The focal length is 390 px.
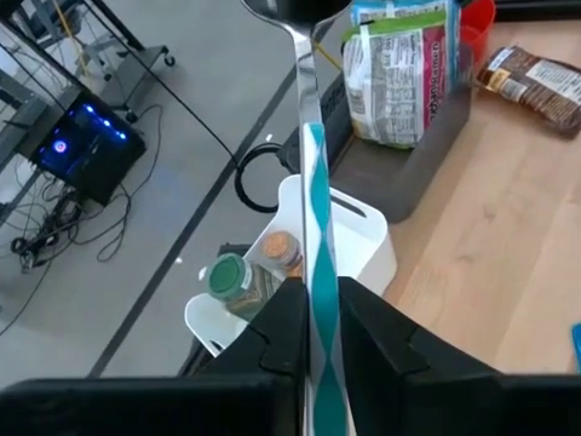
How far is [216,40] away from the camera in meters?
2.643

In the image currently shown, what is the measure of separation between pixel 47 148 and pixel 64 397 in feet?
7.782

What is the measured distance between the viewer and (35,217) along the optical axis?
252.4 cm

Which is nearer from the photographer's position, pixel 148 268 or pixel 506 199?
pixel 506 199

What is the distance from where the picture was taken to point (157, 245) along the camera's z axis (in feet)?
6.202

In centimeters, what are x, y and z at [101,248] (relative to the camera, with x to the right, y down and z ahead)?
(-102.6, 16.7, 208.7)

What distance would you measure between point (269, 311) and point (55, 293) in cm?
241.8

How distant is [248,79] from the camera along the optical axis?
2.241 m

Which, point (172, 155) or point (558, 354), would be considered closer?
point (558, 354)

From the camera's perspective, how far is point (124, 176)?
7.694ft

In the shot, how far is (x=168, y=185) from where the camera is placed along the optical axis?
6.851 ft

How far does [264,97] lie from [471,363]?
7.019 ft

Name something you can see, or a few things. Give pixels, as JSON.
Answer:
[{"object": "spoon", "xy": [309, 182]}]

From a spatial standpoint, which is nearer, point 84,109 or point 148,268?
point 148,268

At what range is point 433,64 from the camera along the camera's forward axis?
38.1cm

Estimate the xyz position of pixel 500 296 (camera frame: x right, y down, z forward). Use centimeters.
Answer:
(18.6, 6.9, 34.9)

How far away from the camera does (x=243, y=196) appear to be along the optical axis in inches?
68.63

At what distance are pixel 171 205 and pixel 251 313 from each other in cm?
172.2
